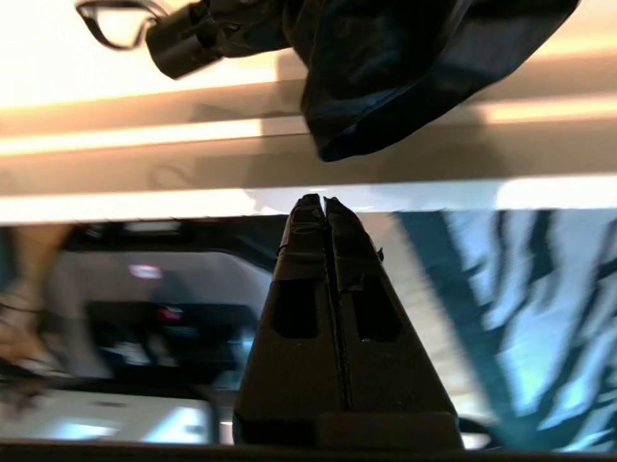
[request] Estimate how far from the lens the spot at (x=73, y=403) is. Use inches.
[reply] About 16.7 in.
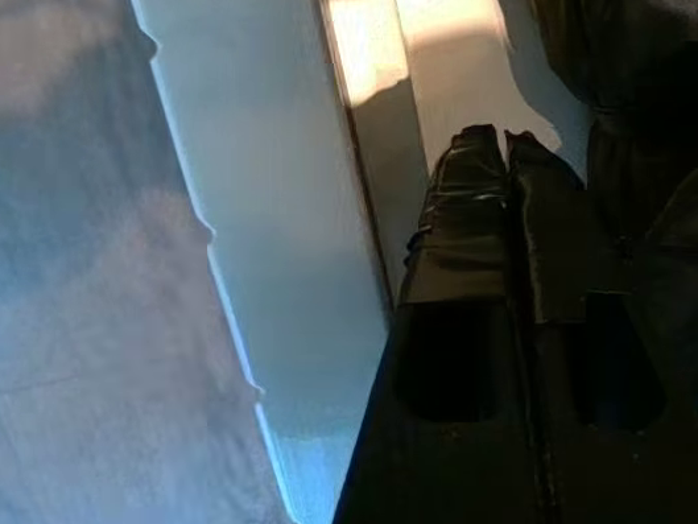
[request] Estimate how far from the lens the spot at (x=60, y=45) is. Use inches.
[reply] About 19.4 in.
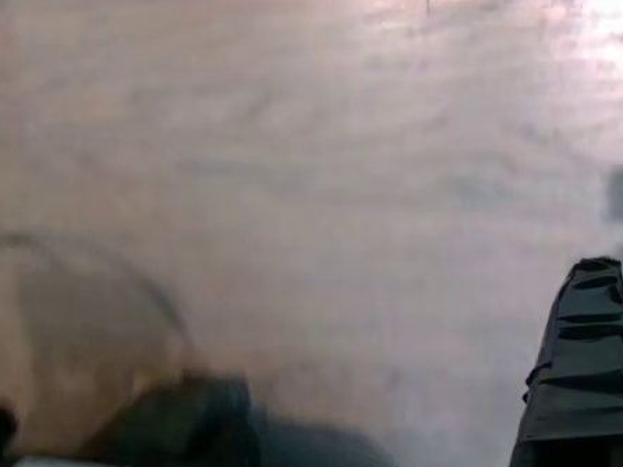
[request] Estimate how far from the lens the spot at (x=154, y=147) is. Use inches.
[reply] About 28.9 in.
